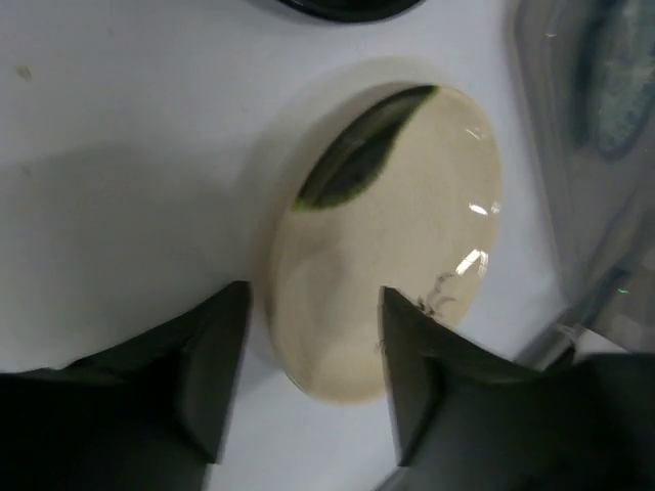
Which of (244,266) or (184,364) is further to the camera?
(244,266)

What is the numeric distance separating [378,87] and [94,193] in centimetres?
11.3

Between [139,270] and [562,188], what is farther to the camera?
[562,188]

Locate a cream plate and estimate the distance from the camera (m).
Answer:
(399, 257), 0.211 m

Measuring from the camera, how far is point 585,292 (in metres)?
0.453

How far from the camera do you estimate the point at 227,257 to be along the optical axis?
0.145m

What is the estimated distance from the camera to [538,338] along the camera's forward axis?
0.407 metres

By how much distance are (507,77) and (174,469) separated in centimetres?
23.9

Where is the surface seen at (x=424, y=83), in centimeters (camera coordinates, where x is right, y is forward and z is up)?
(4.4, 18.2, 7.6)

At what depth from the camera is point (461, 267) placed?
0.815 ft

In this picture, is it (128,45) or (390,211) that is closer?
(128,45)

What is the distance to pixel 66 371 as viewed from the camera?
0.069 metres

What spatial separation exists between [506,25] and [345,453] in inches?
10.03

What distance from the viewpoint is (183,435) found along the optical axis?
0.089 meters

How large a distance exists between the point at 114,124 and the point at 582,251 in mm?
434

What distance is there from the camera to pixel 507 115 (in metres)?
0.235

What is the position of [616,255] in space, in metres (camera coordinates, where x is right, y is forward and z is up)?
(0.355, 0.489, -0.007)

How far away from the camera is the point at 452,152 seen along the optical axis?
209 millimetres
